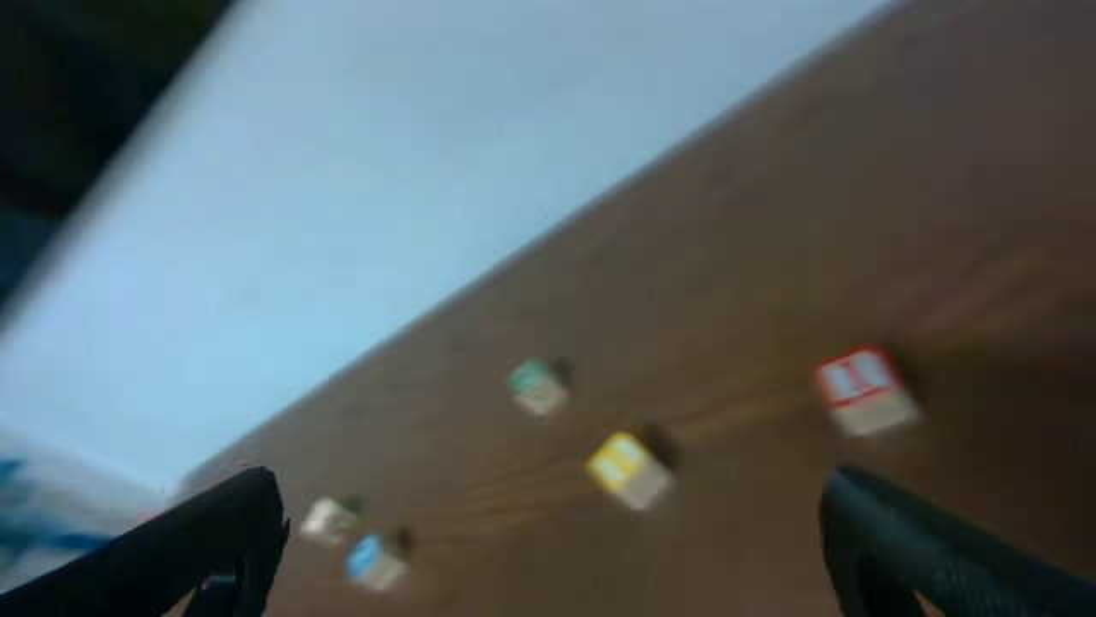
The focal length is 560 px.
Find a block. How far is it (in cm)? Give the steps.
Position in the image: (625, 470)
Edge pixels: (602, 446), (655, 499)
Size in pixels = sqrt((655 - 602)^2 + (499 - 446)^2) = 75 px
Actual size: about 4.5 cm
Distance = focal length * actual size / size in pixels = 560 * 4.5 / 75 = 33.6 cm
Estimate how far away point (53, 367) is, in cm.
83.6
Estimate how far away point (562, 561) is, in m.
0.355
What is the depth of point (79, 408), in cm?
90.0
